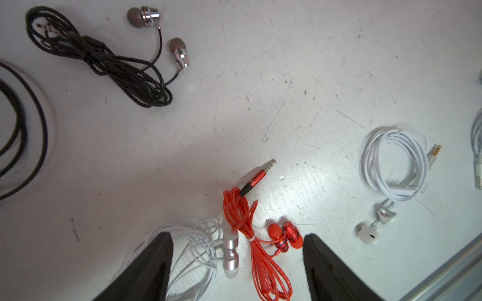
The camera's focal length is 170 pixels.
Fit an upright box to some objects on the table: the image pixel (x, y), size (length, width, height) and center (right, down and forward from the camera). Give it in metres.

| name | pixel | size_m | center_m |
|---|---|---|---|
| black cable | [139, 79] | [0.102, 0.030, 0.018] | [-0.097, -0.061, 0.121] |
| white earphones | [230, 242] | [0.040, 0.012, 0.015] | [-0.009, 0.075, 0.138] |

